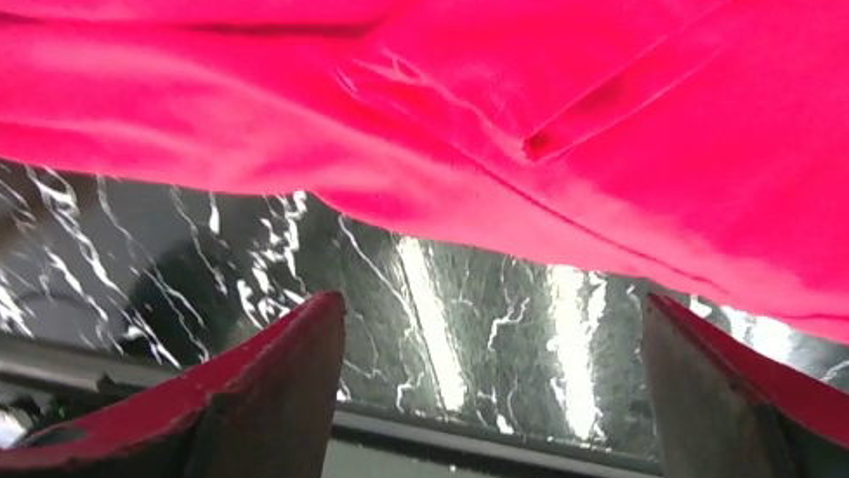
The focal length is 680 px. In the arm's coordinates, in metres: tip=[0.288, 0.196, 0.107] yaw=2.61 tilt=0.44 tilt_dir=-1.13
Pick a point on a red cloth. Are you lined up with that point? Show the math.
Red cloth: at (707, 46)
Spot straight below the gripper: (567, 167)
Offset right in the picture ~ 0.032 m
Offset up in the picture ~ 0.035 m
Picture right, in the arm's axes = (cos(yaw), sin(yaw)) = (cos(2.61), sin(2.61)) = (-0.862, 0.507)
Picture up, in the arm's axes = (-sin(yaw), cos(yaw)) = (-0.507, -0.862)
Move = offset right * picture right + offset up * picture up = 0.032 * (-0.862, 0.507) + 0.035 * (-0.507, -0.862) = (-0.045, -0.014) m
New position = tip + move = (0.288, 0.196) + (-0.045, -0.014) = (0.243, 0.182) m
Distance to move = sqrt((-0.045)**2 + (-0.014)**2) = 0.047 m
Lined up (within 0.02 m)? 0.047 >= 0.02, so no
